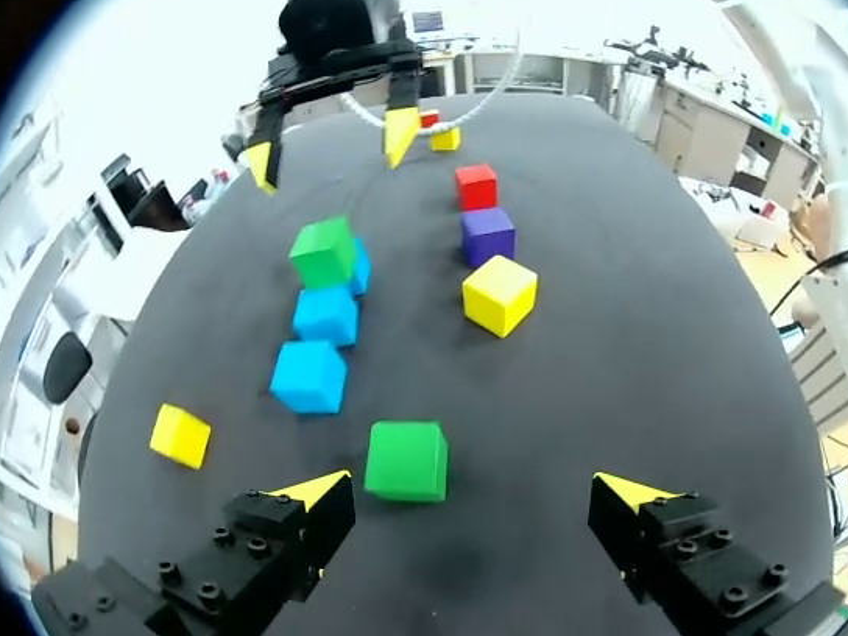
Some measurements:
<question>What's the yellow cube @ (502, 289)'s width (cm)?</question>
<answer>Probably around 4.4 cm.</answer>
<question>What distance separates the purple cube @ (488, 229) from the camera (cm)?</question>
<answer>Somewhere near 20.7 cm.</answer>
